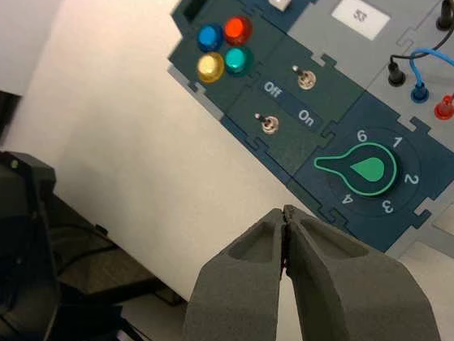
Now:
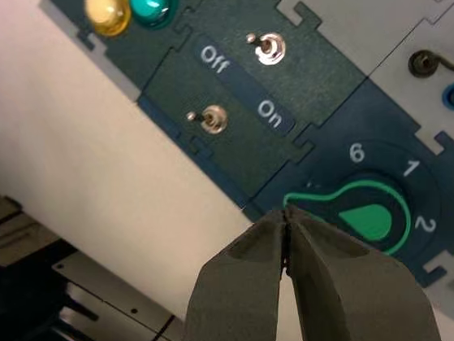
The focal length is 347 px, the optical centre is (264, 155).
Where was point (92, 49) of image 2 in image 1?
[196, 91]
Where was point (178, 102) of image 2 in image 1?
[247, 116]
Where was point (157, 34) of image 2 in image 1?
[239, 79]
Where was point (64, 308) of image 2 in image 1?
[121, 332]
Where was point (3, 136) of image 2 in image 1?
[106, 176]
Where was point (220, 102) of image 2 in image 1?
[274, 113]
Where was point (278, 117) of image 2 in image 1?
[311, 119]
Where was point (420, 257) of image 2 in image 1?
[410, 204]
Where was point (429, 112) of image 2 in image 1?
[404, 106]
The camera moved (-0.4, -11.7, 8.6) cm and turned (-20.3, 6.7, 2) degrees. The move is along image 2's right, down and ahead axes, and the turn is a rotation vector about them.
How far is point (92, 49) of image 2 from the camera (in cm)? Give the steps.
Match in image 1: (196, 91)
Lens distortion: small
Corrected for the turn = (196, 91) rotated by (20.3, -6.7, -2) degrees = (134, -53)
Parallax in y = -53 - 49 = -102 px
Pixels from centre = -53 - 155 = -208 px
Depth = (focal length * move down - pixels from centre * move ahead) / parallax = (347 * (-11.7) - (-208) * 8.6) / (-102) = (-4059.9 - (-1788.8)) / (-102) = -2271.1 / (-102) = 22.3 cm
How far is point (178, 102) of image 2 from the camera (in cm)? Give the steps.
Match in image 1: (247, 116)
Lens distortion: small
Corrected for the turn = (247, 116) rotated by (20.3, -6.7, -2) degrees = (197, -20)
Parallax in y = -20 - 102 = -122 px
Pixels from centre = -20 - 155 = -175 px
Depth = (focal length * move down - pixels from centre * move ahead) / parallax = (347 * (-11.7) - (-175) * 8.6) / (-122) = (-4059.9 - (-1505)) / (-122) = -2554.9 / (-122) = 20.9 cm
